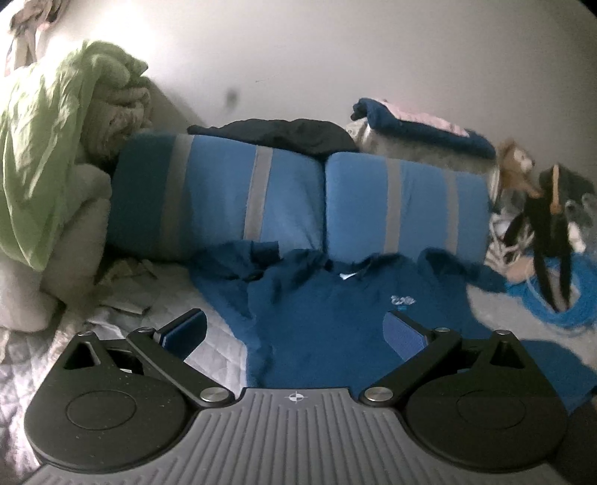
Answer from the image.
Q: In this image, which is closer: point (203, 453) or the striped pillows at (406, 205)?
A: Point (203, 453).
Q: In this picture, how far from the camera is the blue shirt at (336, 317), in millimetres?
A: 518 millimetres.
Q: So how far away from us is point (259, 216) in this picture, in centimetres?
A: 65.2 centimetres.
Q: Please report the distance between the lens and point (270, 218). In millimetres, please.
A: 658 millimetres.
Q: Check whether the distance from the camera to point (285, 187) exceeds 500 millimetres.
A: Yes.
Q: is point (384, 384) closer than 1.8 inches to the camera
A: No.
